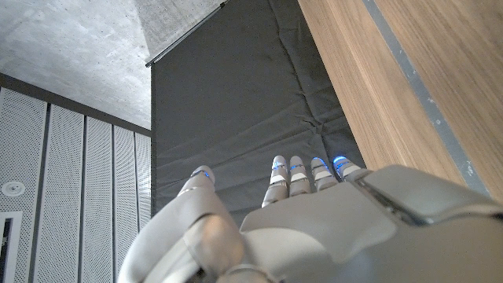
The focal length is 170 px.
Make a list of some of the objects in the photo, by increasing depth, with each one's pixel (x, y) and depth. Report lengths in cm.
wooden panel: [388, 123], 28.2 cm
black fabric curtain: [251, 86], 73.1 cm
white perforated panel: [56, 259], 101.1 cm
white perforated panel: [97, 262], 117.5 cm
white perforated panel: [125, 208], 147.9 cm
white perforated panel: [143, 145], 197.2 cm

